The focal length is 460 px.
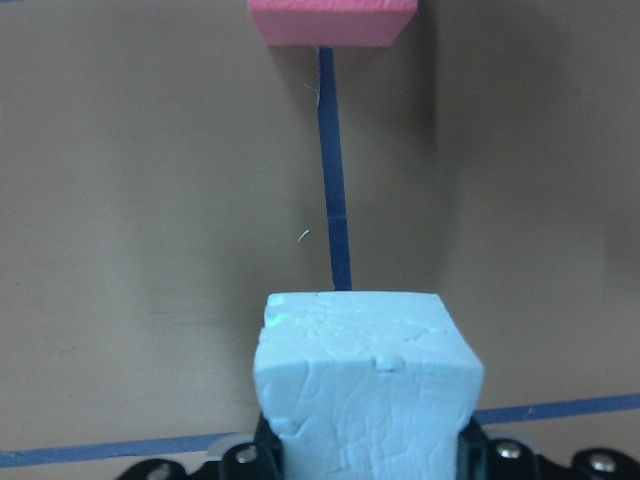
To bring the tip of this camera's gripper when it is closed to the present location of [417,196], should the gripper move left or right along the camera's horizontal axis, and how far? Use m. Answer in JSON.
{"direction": "right", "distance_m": 0.036}

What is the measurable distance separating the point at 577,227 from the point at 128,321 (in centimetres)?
24.3

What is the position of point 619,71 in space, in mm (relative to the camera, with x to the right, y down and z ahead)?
(147, -84, 229)

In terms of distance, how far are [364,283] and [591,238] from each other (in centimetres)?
12.2

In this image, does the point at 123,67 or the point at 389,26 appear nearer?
the point at 389,26

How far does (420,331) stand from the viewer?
13.5 cm

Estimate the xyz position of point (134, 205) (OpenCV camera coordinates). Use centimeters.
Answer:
(-9.6, -1.9, 23.6)

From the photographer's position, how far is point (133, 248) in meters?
0.240

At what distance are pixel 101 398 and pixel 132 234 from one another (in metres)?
0.095

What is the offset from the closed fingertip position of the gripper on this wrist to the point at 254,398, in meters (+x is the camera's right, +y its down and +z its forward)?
(-0.050, 0.030, 0.099)

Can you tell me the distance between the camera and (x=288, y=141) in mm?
231

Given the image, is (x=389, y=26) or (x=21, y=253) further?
(x=21, y=253)

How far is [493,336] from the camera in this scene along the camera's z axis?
0.837 feet

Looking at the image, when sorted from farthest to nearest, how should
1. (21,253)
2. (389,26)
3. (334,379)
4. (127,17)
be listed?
(21,253)
(127,17)
(389,26)
(334,379)

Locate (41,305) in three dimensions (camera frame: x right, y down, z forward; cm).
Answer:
(-14.9, 3.4, 24.5)

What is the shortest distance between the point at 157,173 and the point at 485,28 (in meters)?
0.175

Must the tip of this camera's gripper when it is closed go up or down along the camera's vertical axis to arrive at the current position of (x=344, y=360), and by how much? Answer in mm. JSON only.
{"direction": "up", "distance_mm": 27}

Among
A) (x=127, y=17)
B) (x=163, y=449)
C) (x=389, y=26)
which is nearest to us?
(x=389, y=26)

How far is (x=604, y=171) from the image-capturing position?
23.8cm

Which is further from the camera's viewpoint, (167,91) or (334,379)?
(167,91)

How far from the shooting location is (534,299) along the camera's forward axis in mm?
251

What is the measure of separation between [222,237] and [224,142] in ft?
0.158

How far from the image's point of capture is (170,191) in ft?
0.770

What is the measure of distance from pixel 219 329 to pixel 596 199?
0.690ft

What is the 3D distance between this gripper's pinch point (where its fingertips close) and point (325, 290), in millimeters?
93

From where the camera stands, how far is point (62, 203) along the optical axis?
0.234 metres

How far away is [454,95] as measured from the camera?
0.751 feet
